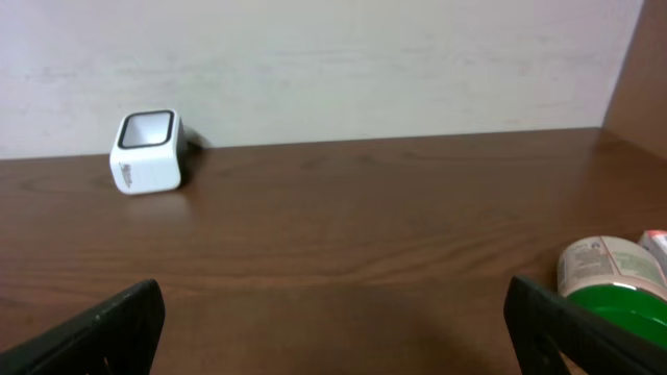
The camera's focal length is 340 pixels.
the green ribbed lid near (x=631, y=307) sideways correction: 8 in right.
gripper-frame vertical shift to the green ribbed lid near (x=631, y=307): 4 in down.
